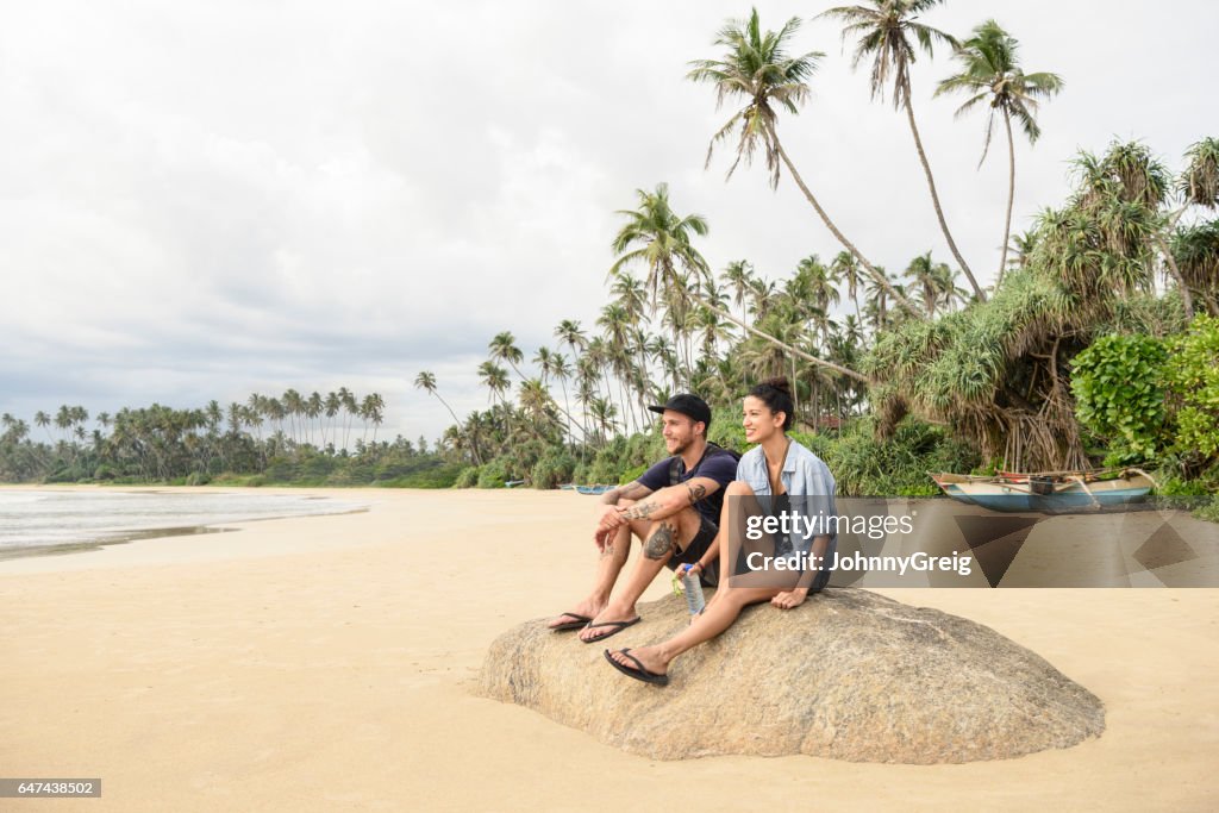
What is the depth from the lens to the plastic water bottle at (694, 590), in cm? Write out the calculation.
Edges: (687, 565), (699, 615)
True size across the view ≈ 24.8 cm
Size in pixels = √((699 − 687)² + (615 − 565)²) = 51 px
Focal length ≈ 770 px
Distance from the camera = focal length × true size ÷ size in pixels = 770 × 24.8 ÷ 51 = 374.4 cm
